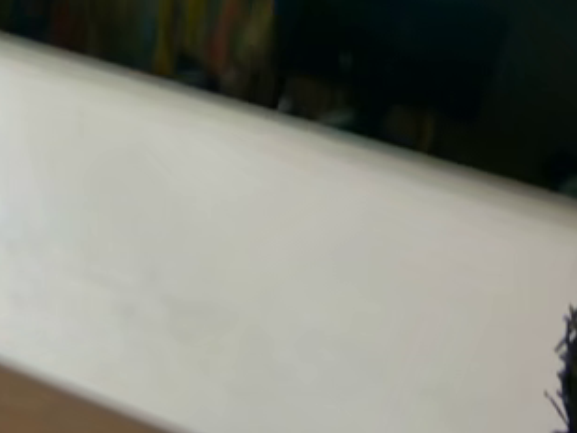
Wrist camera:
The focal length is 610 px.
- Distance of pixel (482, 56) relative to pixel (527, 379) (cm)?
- Roughly 35.8 centimeters in a straight line.
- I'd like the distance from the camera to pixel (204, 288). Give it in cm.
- That's 68.8 centimeters.
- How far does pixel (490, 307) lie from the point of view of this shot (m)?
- Roughly 0.665 meters from the viewpoint.
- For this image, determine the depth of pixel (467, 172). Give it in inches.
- About 26.8 inches.
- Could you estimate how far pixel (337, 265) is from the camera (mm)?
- Maybe 673 millimeters.
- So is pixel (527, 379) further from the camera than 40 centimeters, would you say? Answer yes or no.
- Yes.
